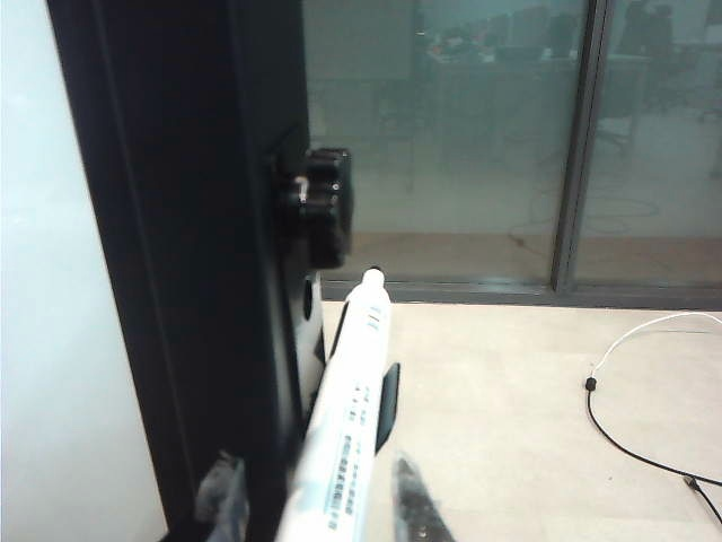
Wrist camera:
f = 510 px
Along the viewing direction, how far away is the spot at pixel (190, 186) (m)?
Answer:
Roughly 0.078 meters.
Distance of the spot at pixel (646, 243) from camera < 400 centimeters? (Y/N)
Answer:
Y.
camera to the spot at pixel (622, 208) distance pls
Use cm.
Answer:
The camera is 170.2 centimeters from the spot at pixel (622, 208).
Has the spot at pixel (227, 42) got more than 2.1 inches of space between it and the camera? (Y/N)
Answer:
Y.
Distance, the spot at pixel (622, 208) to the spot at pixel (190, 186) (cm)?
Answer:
approx 185.1 centimeters
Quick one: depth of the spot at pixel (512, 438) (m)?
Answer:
Somewhere near 1.256 meters.
